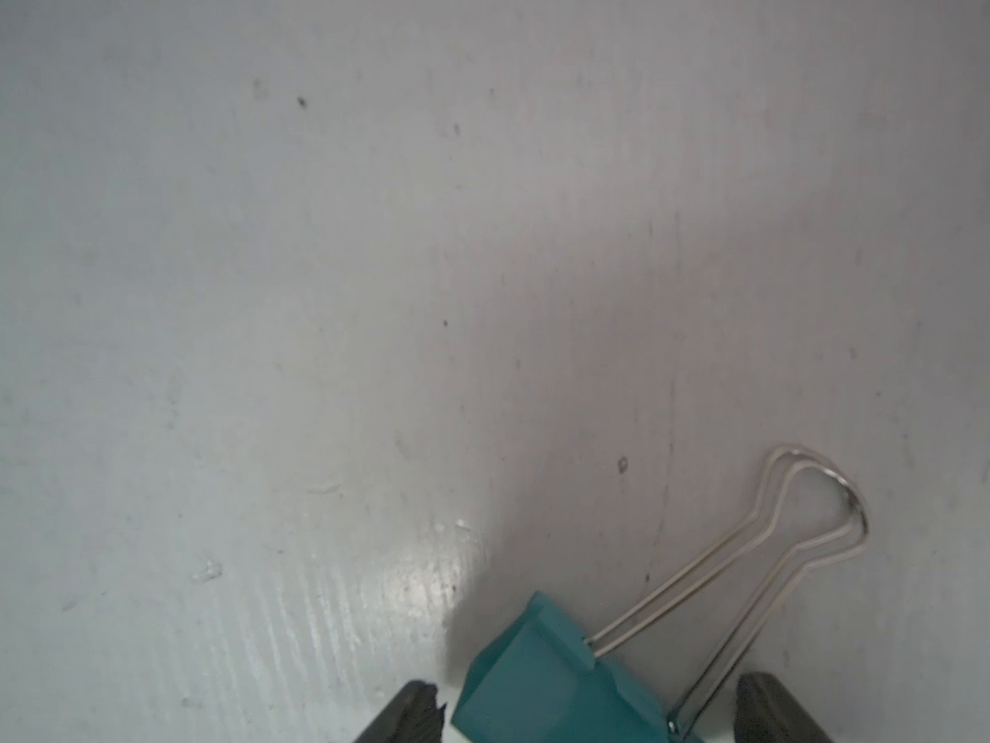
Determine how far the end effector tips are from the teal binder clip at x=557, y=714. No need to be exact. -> From the end effector fingertips to the teal binder clip at x=557, y=714 it is 1 centimeter.
